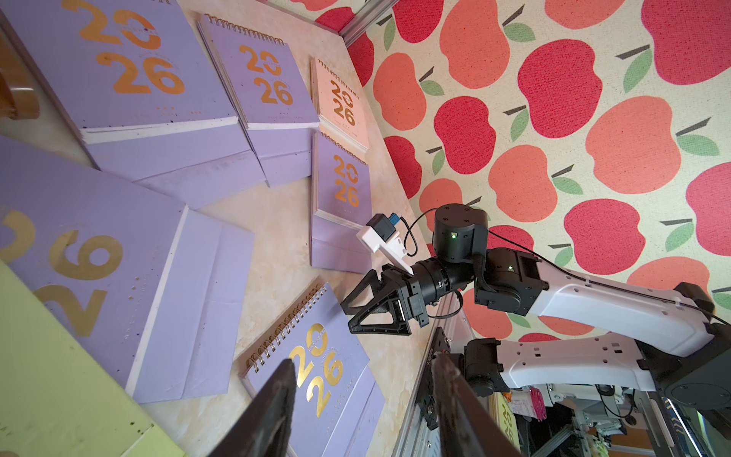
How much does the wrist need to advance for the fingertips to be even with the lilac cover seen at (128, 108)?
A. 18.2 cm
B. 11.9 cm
A
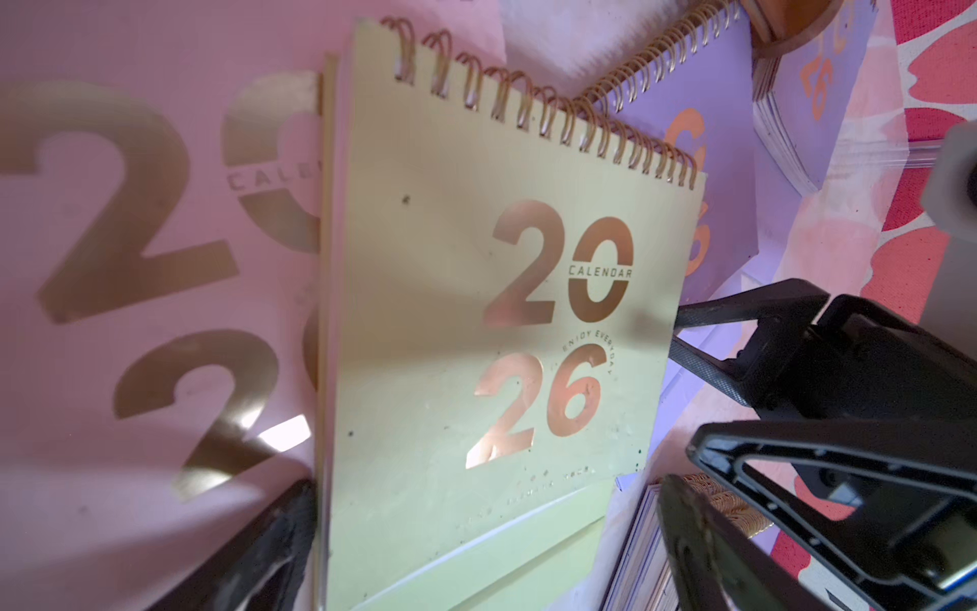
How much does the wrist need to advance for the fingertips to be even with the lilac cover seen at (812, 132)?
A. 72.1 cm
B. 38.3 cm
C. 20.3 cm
C
